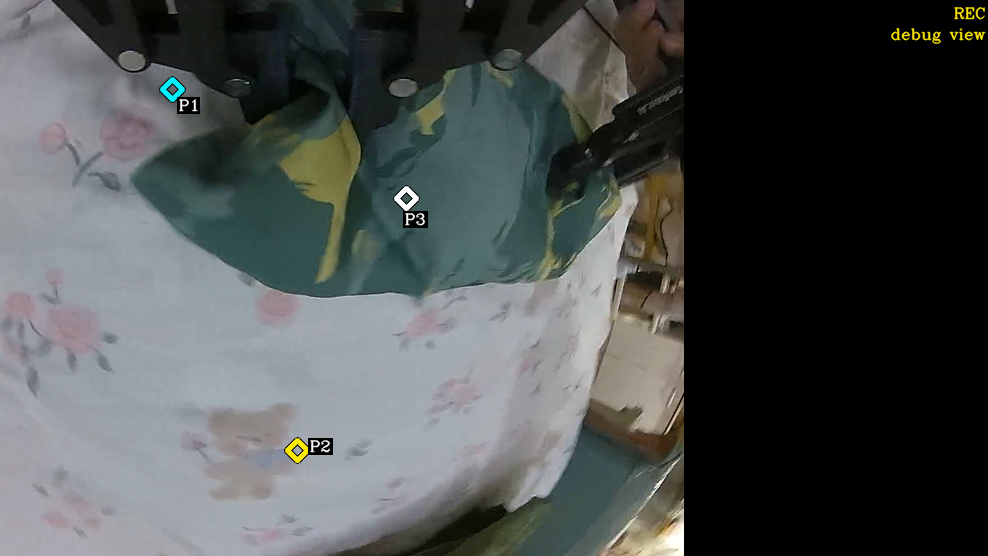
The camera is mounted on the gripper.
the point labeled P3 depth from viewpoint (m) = 0.116
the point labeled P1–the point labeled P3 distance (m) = 0.092
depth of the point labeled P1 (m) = 0.097
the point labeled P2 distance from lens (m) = 0.173
